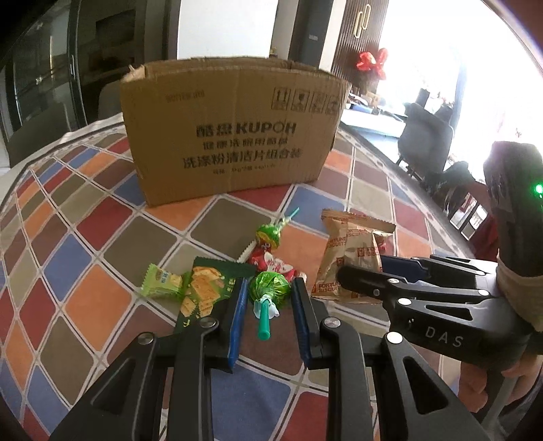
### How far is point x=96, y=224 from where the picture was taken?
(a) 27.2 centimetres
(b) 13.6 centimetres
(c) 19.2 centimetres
(c) 19.2 centimetres

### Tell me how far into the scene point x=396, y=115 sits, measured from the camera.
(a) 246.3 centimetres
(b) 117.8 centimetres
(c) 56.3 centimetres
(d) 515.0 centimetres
(a) 246.3 centimetres

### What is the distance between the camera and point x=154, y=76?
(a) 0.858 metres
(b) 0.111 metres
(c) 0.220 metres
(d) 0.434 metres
(b) 0.111 metres

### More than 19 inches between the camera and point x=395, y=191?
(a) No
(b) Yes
(a) No

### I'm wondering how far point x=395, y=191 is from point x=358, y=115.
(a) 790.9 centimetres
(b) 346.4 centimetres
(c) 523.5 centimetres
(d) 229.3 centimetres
(d) 229.3 centimetres

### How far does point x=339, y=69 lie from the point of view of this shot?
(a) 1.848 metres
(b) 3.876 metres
(a) 1.848 metres

